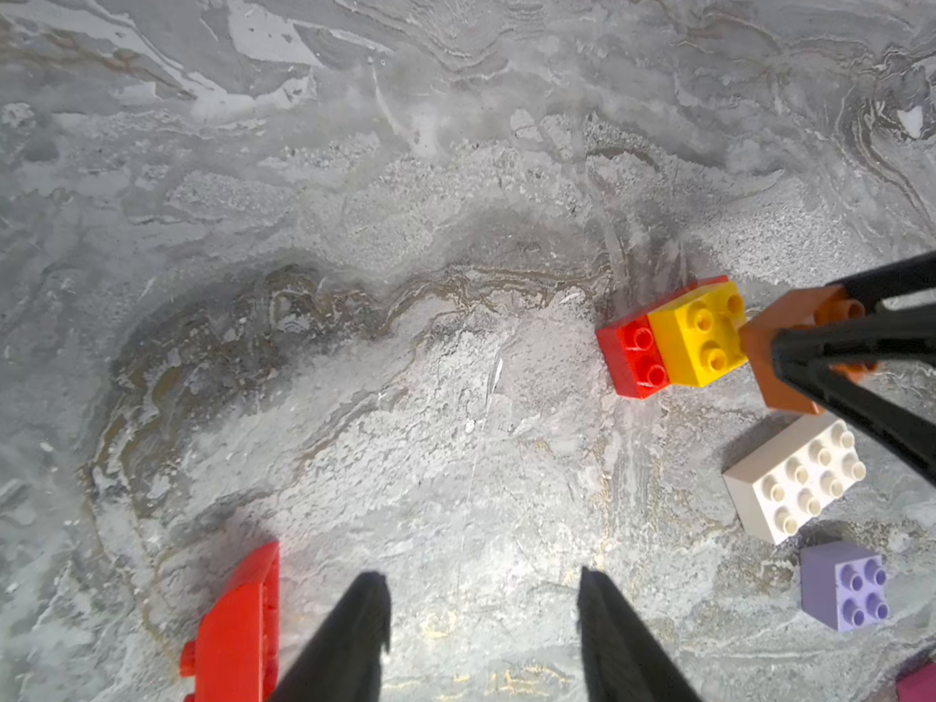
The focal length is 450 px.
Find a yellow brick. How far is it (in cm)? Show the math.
Pixel: (697, 323)
Opposite edges: (689, 293), (720, 377)
Size in pixels = sqrt((720 - 689)^2 + (377 - 293)^2) = 90 px
Actual size ≈ 3.4 cm
Depth = focal length * actual size / size in pixels = 450 * 3.4 / 90 = 17.0 cm
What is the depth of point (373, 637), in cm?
8.5
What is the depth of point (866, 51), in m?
0.26
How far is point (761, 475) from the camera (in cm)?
21.1
